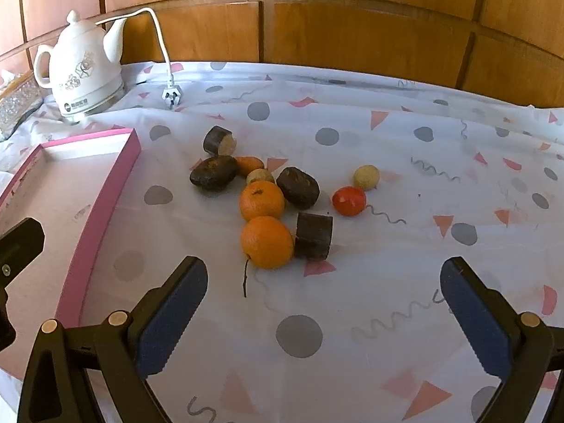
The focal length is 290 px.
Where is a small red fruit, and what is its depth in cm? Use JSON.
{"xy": [348, 200], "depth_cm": 25.5}
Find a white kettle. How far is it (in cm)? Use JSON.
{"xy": [87, 83], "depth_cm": 33.8}
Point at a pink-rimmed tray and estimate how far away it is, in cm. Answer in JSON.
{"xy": [79, 206], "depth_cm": 21.6}
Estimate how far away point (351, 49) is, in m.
0.477
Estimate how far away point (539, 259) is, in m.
0.227
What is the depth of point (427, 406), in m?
0.127
